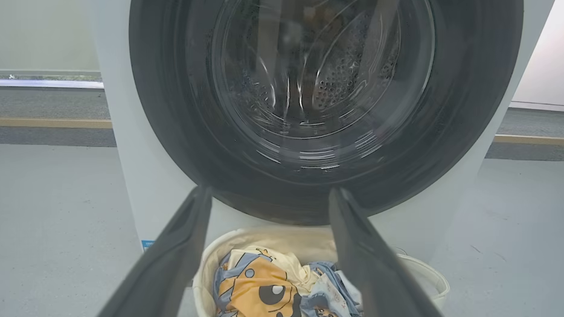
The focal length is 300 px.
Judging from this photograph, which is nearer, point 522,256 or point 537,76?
point 522,256

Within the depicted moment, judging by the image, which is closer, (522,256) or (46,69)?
(522,256)

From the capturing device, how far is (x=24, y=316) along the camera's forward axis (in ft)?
1.82

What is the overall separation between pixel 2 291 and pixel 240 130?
631mm

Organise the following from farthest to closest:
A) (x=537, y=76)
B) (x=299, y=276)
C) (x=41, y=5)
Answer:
(x=537, y=76) > (x=41, y=5) > (x=299, y=276)

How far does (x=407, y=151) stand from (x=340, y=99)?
129mm

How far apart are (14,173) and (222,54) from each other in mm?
1021

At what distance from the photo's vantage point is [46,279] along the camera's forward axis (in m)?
0.63

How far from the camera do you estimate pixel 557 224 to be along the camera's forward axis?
93.3 cm

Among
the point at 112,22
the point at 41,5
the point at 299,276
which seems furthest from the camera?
the point at 41,5

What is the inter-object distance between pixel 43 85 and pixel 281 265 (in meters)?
1.28

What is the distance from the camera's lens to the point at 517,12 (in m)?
0.35

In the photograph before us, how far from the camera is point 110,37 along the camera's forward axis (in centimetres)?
37.8

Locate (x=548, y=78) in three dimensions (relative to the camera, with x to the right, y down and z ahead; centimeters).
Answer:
(131.1, -39.3, 144.3)

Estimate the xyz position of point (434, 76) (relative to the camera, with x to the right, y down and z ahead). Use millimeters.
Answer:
(210, -113, 416)

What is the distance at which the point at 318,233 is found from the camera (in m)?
0.54

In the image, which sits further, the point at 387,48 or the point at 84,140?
the point at 84,140

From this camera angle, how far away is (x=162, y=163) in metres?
0.47

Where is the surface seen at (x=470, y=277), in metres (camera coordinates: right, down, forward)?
(0.465, 0.295, 0.730)

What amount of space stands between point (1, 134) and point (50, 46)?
403 mm

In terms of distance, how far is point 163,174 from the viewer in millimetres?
480

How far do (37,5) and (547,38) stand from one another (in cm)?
215.8

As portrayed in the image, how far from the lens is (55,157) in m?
1.09
